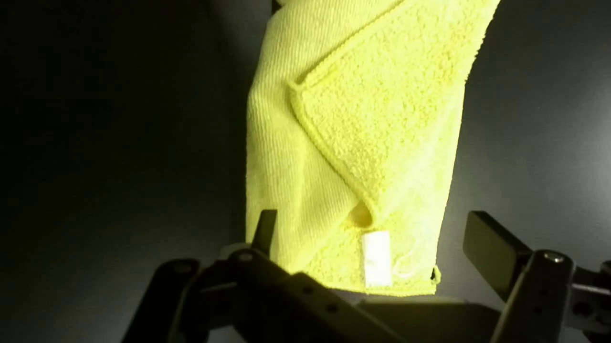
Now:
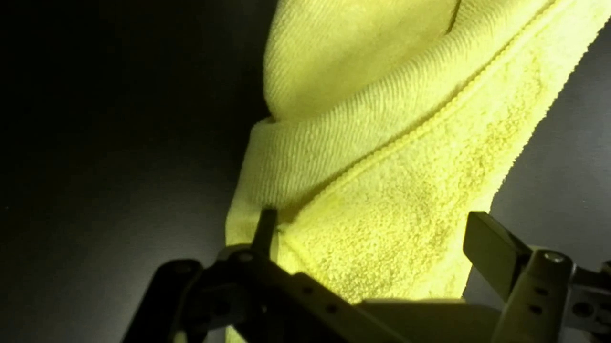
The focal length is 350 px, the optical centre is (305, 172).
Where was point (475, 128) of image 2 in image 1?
[448, 24]
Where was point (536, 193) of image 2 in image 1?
[507, 98]
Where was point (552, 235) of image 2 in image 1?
[526, 137]
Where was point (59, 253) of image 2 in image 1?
[104, 147]
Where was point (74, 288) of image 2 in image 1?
[115, 182]
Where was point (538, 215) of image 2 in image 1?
[511, 119]
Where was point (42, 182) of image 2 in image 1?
[95, 80]
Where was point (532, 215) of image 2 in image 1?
[506, 118]
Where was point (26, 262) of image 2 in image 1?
[74, 155]
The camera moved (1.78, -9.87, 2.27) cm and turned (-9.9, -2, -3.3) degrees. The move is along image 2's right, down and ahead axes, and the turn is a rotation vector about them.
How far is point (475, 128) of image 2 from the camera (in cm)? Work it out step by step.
In image 1: (448, 24)
Lens distortion: small
Without the rotation = (448, 24) rotated by (9.9, 2, 3.3) degrees = (488, -47)
Parallax in y = -47 - 128 = -175 px
Pixels from centre = -47 - 172 = -219 px
Depth = (focal length * move down - pixels from centre * move ahead) / parallax = (350 * (-9.87) - (-219) * 2.27) / (-175) = (-3454.5 - (-497.13)) / (-175) = -2957.37 / (-175) = 16.9 cm
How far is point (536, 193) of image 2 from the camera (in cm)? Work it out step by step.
In image 1: (507, 98)
Lens distortion: small
Without the rotation = (507, 98) rotated by (9.9, 2, 3.3) degrees = (541, 43)
Parallax in y = 43 - 193 = -150 px
Pixels from centre = 43 - 172 = -129 px
Depth = (focal length * move down - pixels from centre * move ahead) / parallax = (350 * (-9.87) - (-129) * 2.27) / (-150) = (-3454.5 - (-292.83)) / (-150) = -3161.67 / (-150) = 21.1 cm
